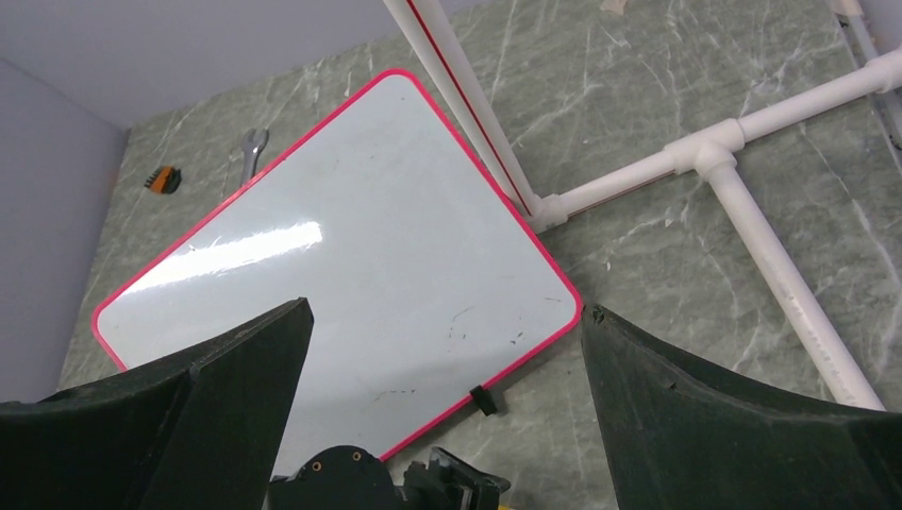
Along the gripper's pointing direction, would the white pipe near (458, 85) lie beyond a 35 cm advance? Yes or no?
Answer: No
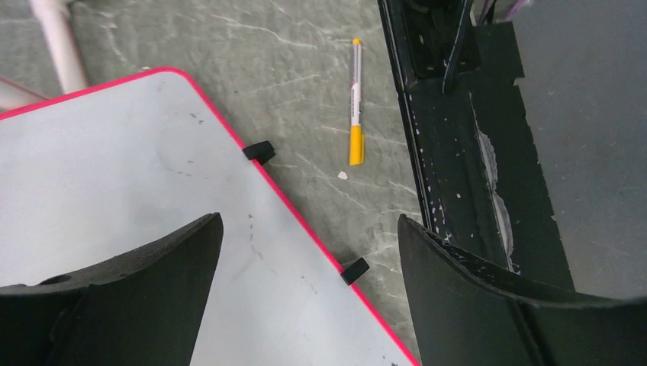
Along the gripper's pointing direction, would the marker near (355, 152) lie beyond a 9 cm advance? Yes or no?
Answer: Yes
